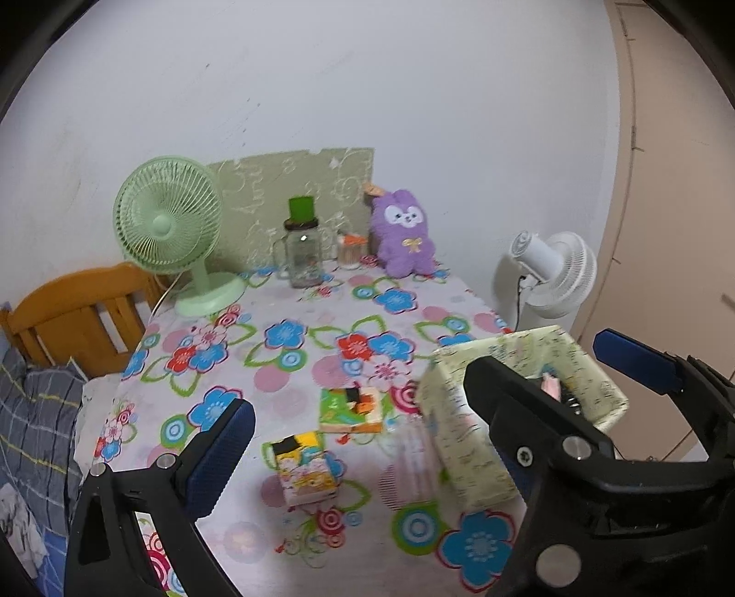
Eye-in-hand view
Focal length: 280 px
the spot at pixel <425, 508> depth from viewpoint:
23.7 cm
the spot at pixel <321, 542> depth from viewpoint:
20.6 cm
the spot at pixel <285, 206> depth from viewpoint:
62.1 cm
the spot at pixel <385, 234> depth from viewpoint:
62.3 cm
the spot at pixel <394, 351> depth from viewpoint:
43.3 cm
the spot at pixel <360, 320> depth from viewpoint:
50.0 cm
